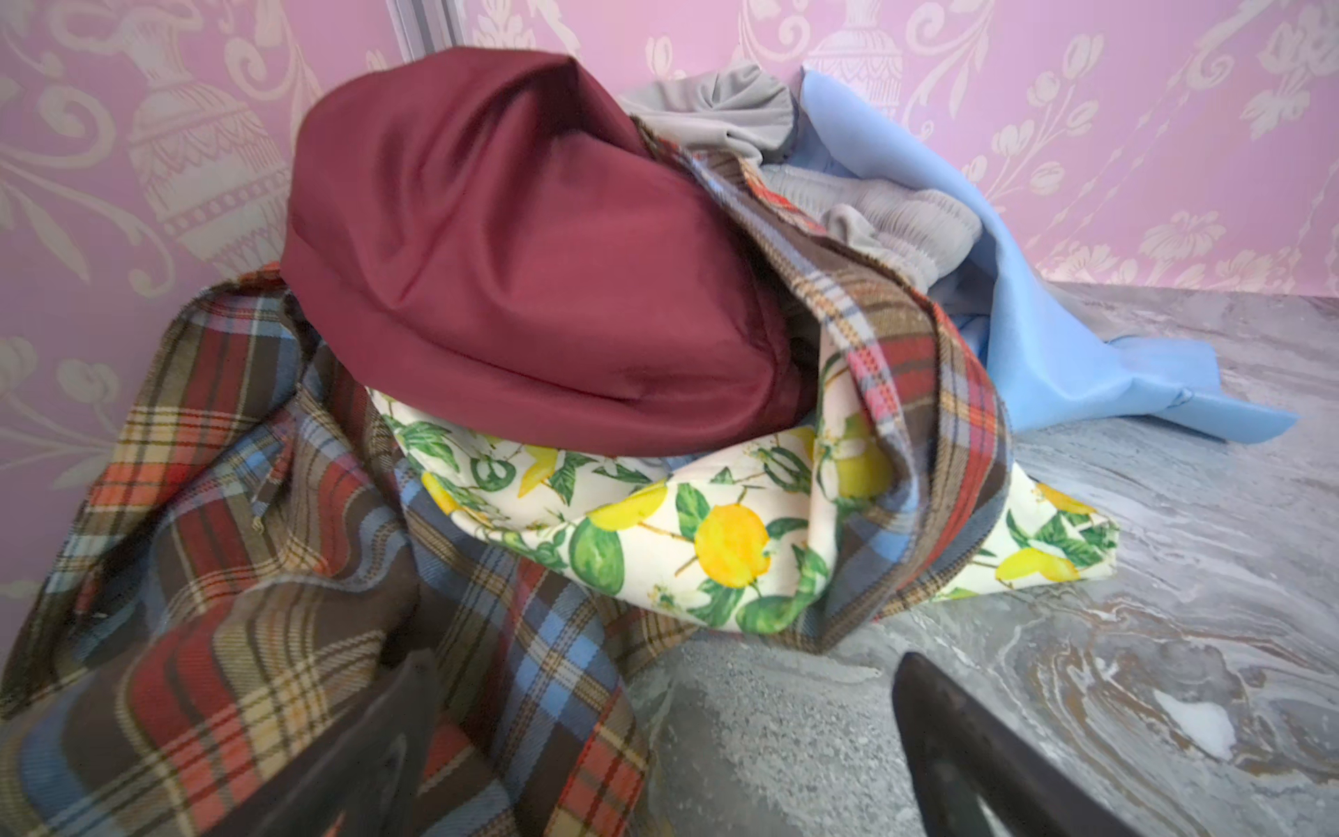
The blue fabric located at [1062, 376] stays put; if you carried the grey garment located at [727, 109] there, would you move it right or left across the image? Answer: right
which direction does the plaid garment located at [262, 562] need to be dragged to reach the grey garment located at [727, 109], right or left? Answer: right
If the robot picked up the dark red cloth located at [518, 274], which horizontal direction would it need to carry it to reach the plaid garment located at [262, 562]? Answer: left
